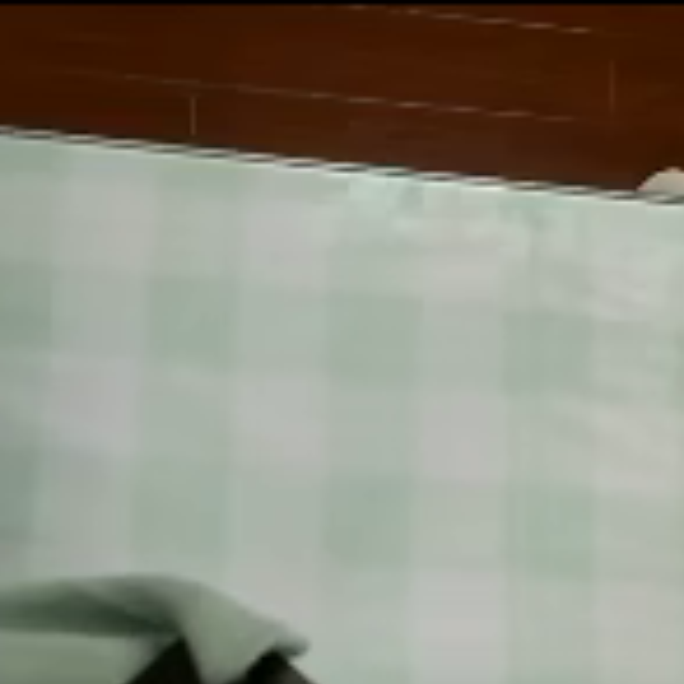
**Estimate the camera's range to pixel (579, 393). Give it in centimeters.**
50.3 cm from the camera.

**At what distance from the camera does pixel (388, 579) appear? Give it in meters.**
That's 0.454 m.

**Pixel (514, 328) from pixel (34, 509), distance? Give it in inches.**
They're about 9.1 in apart.

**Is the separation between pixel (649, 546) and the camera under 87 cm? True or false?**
True.

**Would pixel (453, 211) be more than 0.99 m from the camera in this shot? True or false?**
False.

